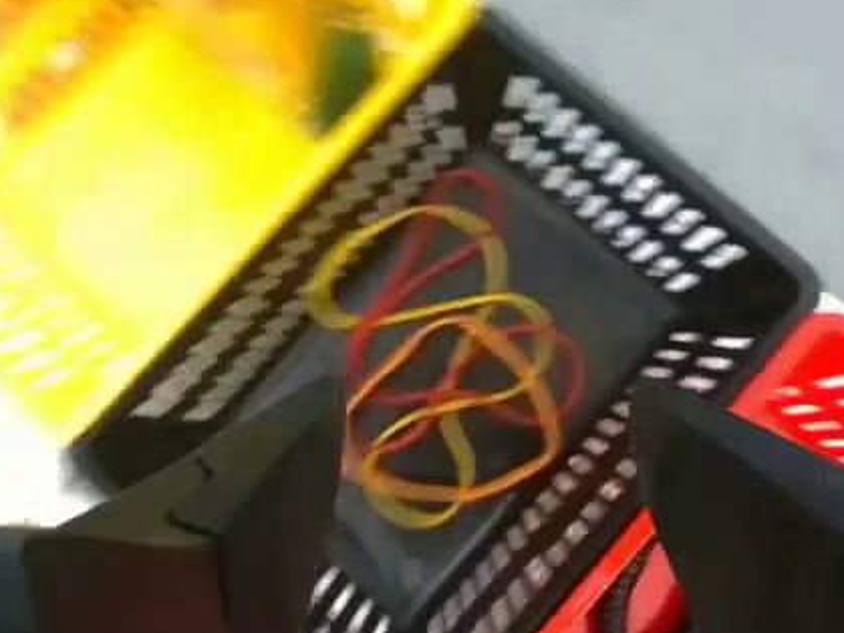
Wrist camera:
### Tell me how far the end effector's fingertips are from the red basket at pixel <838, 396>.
It measures 10.9 cm.

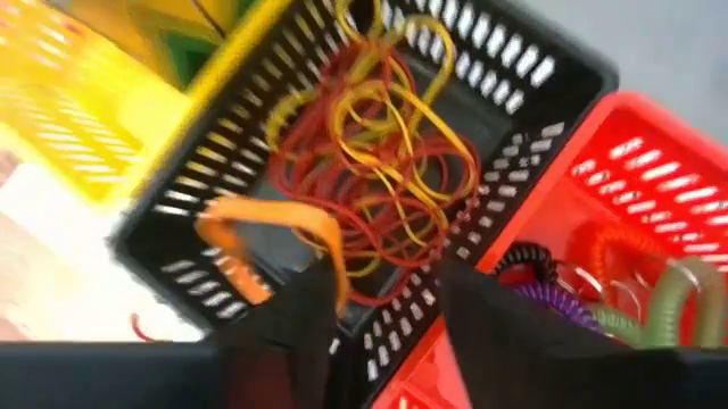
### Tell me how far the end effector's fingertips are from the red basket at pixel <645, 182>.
It measures 10.5 cm.

